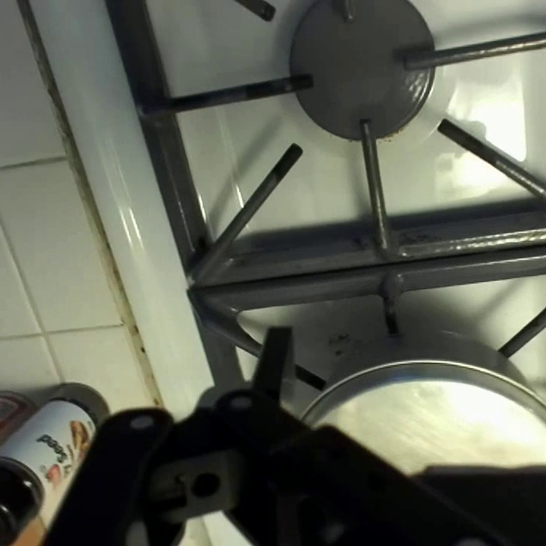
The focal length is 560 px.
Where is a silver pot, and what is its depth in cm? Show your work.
Position in the image: (427, 396)
Opposite edges: (306, 410), (537, 397)
Apparent span = sqrt((537 - 306)**2 + (410 - 397)**2) = 231 px
True span ~ 11.6 cm
Distance from the camera = focal length * true span / apparent span = 560 * 11.6 / 231 = 28.1 cm
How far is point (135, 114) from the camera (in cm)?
32.8
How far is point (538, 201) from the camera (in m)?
0.350
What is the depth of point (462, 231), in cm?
33.1
